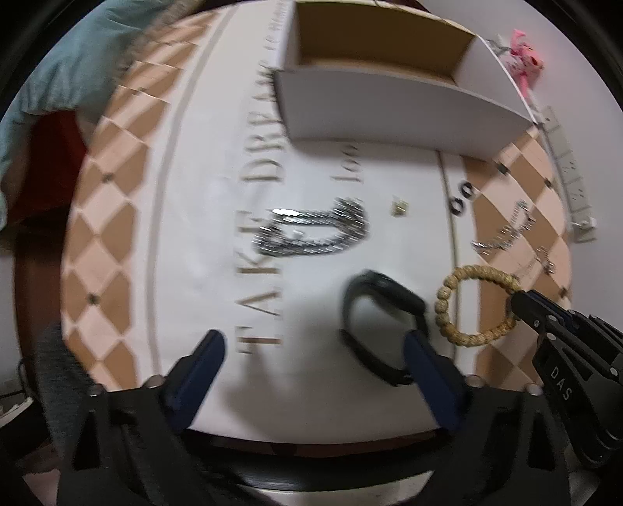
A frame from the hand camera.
Depth reading at the black smartwatch located at (383, 323)? -> 14.8 cm
Which is nearest the camera out of pixel (285, 236) and pixel (419, 86)? -> Pixel (419, 86)
distance the black smartwatch located at (383, 323) and pixel (419, 86) -> 14.9 cm
Distance from pixel (119, 283) to pixel (261, 206)? -> 13.8 cm
depth from camera for pixel (414, 249) -> 15.3 cm
Are the camera and pixel (261, 206) separated by more than 20 cm? -> Nope
What's the 3D distance pixel (377, 203) to pixel (414, 249)? -> 4.1 cm
